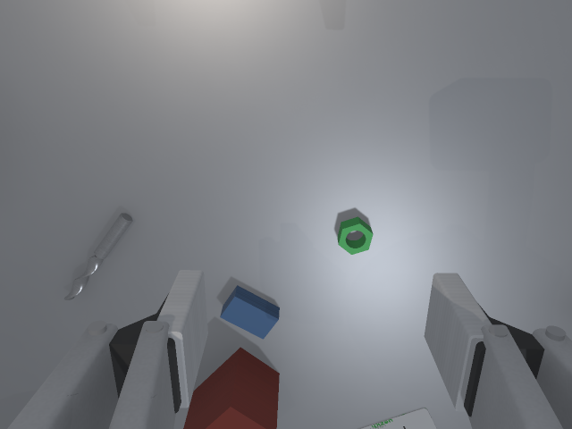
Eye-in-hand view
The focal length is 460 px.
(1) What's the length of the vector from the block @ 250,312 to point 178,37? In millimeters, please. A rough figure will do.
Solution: 173 millimetres
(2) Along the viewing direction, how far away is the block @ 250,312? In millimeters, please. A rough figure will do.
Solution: 303 millimetres
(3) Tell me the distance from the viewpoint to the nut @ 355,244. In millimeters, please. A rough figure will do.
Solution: 288 millimetres
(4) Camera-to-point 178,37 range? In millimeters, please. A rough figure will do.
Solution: 244 millimetres
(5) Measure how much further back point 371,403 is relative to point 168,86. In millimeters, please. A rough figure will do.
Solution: 98 millimetres
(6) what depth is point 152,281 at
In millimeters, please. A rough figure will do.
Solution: 310 millimetres
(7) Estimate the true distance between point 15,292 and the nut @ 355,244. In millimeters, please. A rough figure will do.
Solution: 235 millimetres
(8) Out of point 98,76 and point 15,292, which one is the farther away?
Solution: Point 15,292
